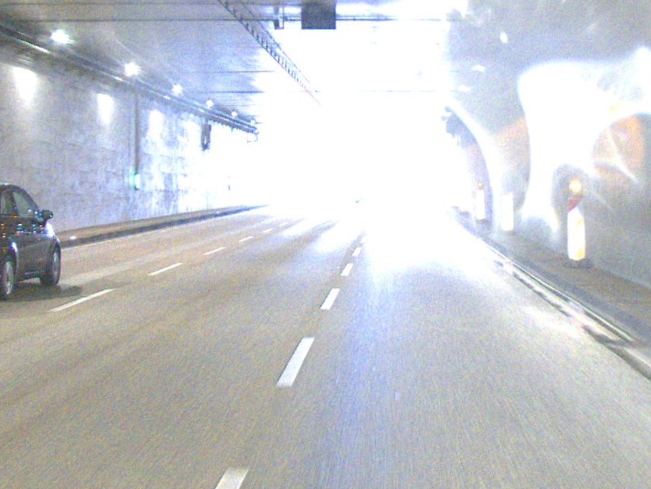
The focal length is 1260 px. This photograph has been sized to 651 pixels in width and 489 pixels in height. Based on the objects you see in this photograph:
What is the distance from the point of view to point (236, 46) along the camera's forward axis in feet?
116

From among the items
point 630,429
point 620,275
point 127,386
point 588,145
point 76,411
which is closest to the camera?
point 630,429

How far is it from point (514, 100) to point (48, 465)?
31749 mm

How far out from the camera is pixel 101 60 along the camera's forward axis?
38898mm

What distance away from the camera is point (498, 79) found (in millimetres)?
39359

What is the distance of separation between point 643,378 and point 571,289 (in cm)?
871

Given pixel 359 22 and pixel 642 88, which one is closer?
pixel 642 88

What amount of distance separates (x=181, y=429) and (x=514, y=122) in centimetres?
3052

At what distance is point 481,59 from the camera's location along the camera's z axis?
127 feet

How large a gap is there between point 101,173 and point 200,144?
19.9m

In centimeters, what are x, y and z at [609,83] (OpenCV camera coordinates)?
(477, -257, 2087)

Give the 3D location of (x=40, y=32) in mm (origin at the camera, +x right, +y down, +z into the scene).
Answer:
(-7071, -5026, 31780)

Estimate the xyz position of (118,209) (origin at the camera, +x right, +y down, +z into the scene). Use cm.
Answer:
(-663, -109, 4122)

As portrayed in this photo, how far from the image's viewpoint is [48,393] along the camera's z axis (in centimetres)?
934

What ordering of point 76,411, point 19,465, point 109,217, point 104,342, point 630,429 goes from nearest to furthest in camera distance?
point 19,465 → point 630,429 → point 76,411 → point 104,342 → point 109,217

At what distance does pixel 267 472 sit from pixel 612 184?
586 inches

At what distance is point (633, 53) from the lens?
18.7 metres

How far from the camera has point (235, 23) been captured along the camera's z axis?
29.9 m

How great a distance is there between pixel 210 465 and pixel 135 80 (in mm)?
37703

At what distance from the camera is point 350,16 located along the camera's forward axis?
28.5 m

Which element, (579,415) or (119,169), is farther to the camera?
(119,169)

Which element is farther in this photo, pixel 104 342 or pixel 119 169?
pixel 119 169

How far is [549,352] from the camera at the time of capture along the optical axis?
1167 centimetres
